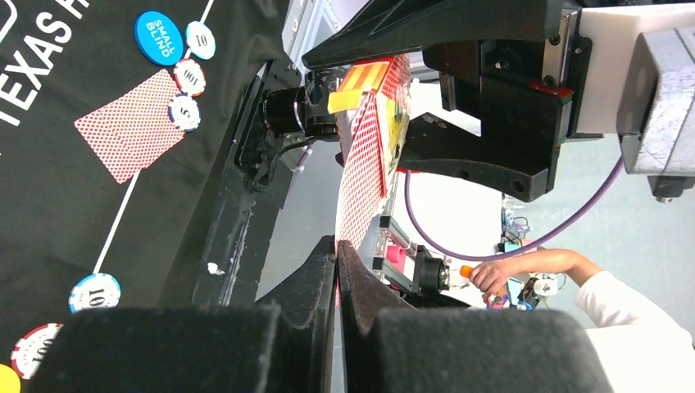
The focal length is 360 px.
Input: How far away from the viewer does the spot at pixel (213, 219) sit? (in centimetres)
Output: Its depth is about 41.9 centimetres.
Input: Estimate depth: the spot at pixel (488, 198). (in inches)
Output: 90.4 inches, roughly.
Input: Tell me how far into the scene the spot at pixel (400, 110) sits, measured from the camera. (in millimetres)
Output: Approximately 205 millimetres.
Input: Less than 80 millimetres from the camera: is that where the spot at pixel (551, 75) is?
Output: No
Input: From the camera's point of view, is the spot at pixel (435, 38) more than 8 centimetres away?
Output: Yes
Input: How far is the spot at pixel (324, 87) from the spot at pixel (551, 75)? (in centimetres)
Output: About 28.2 centimetres, straight-line.
